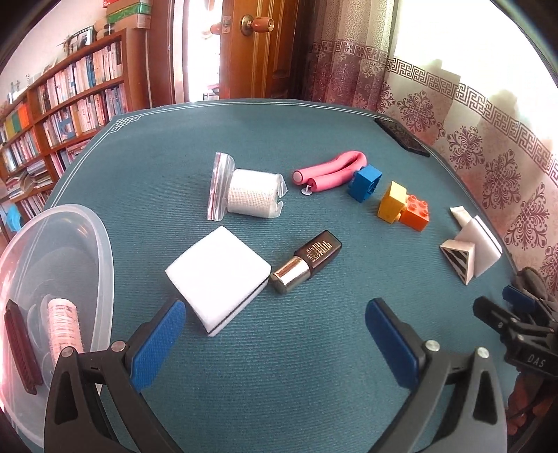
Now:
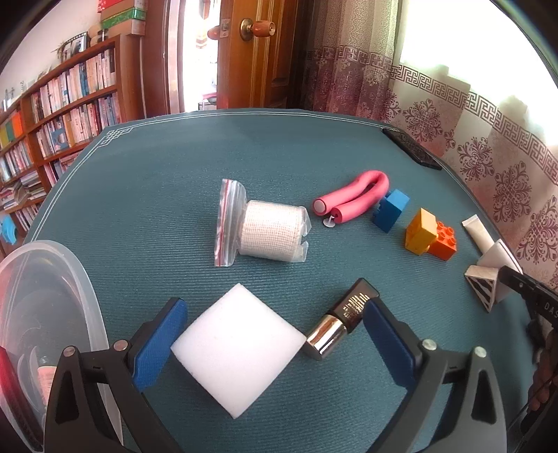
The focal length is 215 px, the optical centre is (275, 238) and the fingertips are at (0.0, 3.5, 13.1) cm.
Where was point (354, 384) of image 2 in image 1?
[319, 322]
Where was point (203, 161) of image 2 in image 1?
[203, 143]
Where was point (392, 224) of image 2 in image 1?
[365, 195]
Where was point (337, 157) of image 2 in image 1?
[323, 141]
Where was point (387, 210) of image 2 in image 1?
[360, 182]
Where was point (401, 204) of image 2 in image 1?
[372, 176]
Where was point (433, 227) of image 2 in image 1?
[402, 197]
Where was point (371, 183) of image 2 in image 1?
[350, 161]
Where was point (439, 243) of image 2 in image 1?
[410, 213]
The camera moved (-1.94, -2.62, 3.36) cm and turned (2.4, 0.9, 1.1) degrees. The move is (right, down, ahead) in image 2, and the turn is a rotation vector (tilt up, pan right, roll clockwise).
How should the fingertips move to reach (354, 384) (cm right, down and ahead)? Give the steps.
In image 1: (319, 322)
Lens distortion: too large to triangulate
Estimated depth ≈ 10.2 cm
Right of the camera ≈ 4.9 cm
Down from the camera ≈ 8.9 cm
From the fingertips = (right, down, depth) − fingertips = (4.9, 8.9, 10.2) − (0.0, 3.5, 13.1) = (4.9, 5.4, -2.9) cm
Between the fingers? no
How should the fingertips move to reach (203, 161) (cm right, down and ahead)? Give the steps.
In image 1: (203, 143)
Lens distortion: too large to triangulate
Estimated depth ≈ 24.1 cm
Right of the camera ≈ -8.7 cm
Down from the camera ≈ -9.5 cm
From the fingertips = (right, down, depth) − fingertips = (-8.7, -9.5, 24.1) − (0.0, 3.5, 13.1) = (-8.7, -13.0, 11.0) cm
Between the fingers? no
